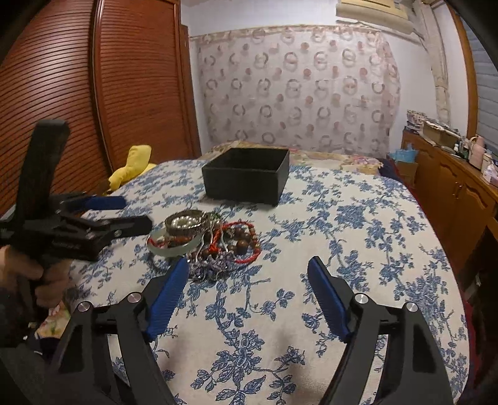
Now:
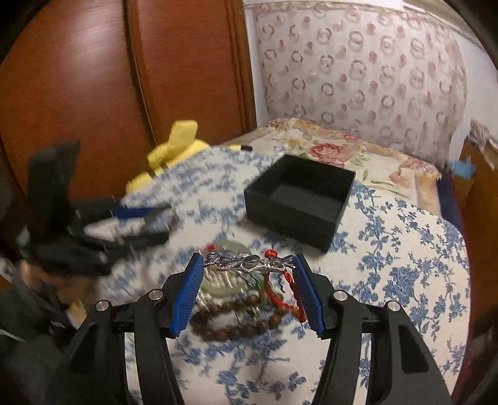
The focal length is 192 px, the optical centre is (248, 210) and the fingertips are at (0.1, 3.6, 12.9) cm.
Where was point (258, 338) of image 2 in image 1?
[236, 269]
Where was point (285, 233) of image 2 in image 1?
[240, 199]
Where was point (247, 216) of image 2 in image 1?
[206, 195]
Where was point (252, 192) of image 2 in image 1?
[208, 167]
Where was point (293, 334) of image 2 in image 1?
[266, 259]
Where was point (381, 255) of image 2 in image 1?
[325, 200]
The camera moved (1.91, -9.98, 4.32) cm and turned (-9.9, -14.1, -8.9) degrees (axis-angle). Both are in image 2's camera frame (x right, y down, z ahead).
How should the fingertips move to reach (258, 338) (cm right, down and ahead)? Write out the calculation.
In image 1: (236, 269)
Lens distortion: too large to triangulate
Estimated depth ≈ 16.2 cm
Right of the camera ≈ 1.1 cm
Down from the camera ≈ 12.8 cm
Offset = (right, down, depth) − fingertips = (1.1, 12.8, 16.2) − (0.1, 3.6, 12.9) = (1.0, 9.2, 3.3) cm
Would closing now pinch that exact spot? no
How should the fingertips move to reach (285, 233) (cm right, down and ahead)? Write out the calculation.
In image 1: (240, 199)
Lens distortion: small
Corrected for the turn = (240, 199) rotated by (9.9, 14.1, 8.9) degrees = (293, 167)
Parallax in y = 167 − 233 = -66 px
Pixels from centre = 167 − 210 = -43 px
Depth = (focal length × move down − pixels from centre × move ahead) ÷ parallax = (192 × (-9.98) − (-43) × 4.32) ÷ (-66) = (-1916.16 − (-185.76)) ÷ (-66) = -1730.4 ÷ (-66) = 26.2 cm
Right of the camera ≈ 5.3 cm
Down from the camera ≈ 3.2 cm
Offset = (right, down, depth) − fingertips = (5.3, 3.2, 26.2) − (0.1, 3.6, 12.9) = (5.2, -0.4, 13.3) cm
Would closing now pinch that exact spot? no
